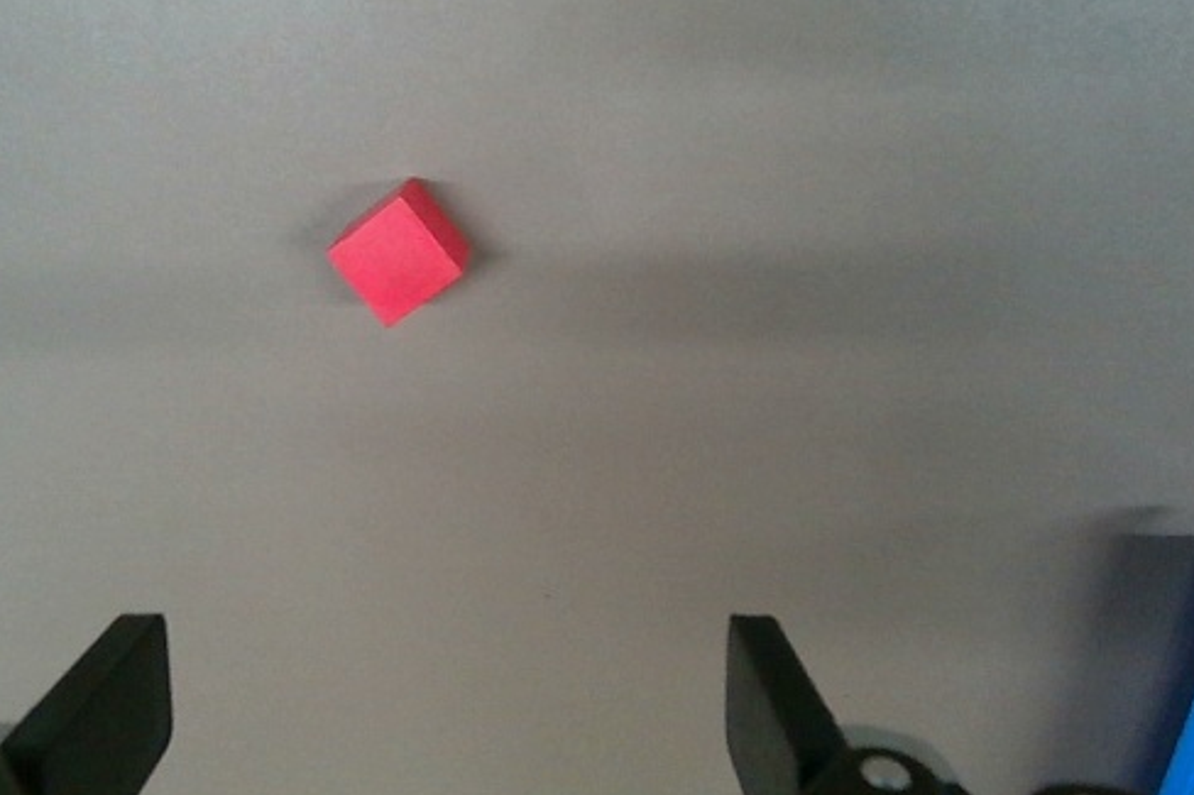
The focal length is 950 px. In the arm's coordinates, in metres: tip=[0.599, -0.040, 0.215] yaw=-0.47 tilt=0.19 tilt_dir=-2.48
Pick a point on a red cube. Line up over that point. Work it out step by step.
Red cube: at (397, 255)
Where the gripper would land: (526, 344)
Error right in the image ≈ -0.041 m
Error up in the image ≈ 0.041 m
Image right, in the arm's axes = (cos(yaw), sin(yaw)) = (cos(-0.47), sin(-0.47)) = (0.892, -0.453)
Image up, in the arm's axes = (-sin(yaw), cos(yaw)) = (0.453, 0.892)
Move = error right × image right + error up × image up = -0.041 × (0.892, -0.453) + 0.041 × (0.453, 0.892) = (-0.018, 0.055) m
Goal = tip + move = (0.599, -0.040) + (-0.018, 0.055) = (0.581, 0.015) m
Length of the move = √((-0.018)² + 0.055²) = 0.058 m
Already lined up (within 0.02 m)? 0.058 ≥ 0.02, so no
